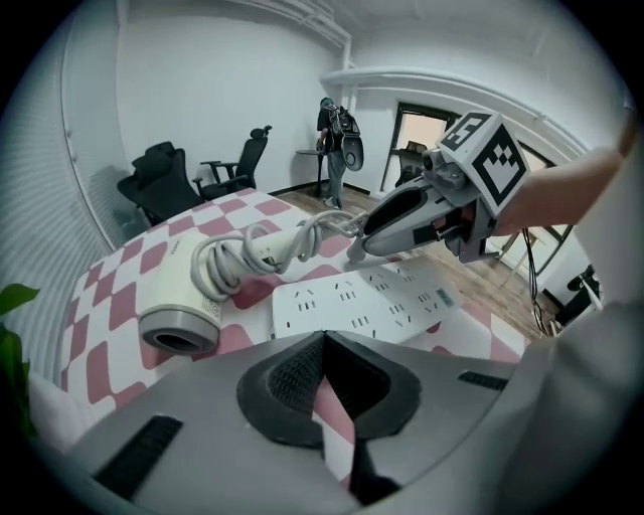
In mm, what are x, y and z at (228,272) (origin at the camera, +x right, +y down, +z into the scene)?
(-88, 15, 131)

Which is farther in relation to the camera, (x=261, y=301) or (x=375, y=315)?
(x=261, y=301)

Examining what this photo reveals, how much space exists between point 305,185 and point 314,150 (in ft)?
2.359

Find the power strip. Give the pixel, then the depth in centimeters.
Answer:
[373, 300], 14.4 centimeters

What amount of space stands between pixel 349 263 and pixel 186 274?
0.201 metres

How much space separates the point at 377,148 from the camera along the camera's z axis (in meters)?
2.312

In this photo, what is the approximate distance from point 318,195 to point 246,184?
137.2 cm

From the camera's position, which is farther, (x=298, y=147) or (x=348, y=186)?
(x=348, y=186)

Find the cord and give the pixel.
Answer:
(248, 259)

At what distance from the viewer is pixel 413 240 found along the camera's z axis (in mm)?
142

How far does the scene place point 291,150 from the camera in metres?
2.145

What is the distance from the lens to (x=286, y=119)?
175.4 centimetres

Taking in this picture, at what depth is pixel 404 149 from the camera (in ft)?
5.648

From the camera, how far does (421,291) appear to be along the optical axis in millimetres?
152

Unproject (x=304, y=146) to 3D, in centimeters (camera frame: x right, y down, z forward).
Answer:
(-28.5, -189.8, 226.3)

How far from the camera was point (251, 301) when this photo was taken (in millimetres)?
166

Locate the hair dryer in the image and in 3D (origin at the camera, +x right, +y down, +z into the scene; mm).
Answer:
[187, 302], at (-105, 37, 93)

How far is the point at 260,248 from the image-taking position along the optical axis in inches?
5.49

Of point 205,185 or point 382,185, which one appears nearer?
point 205,185
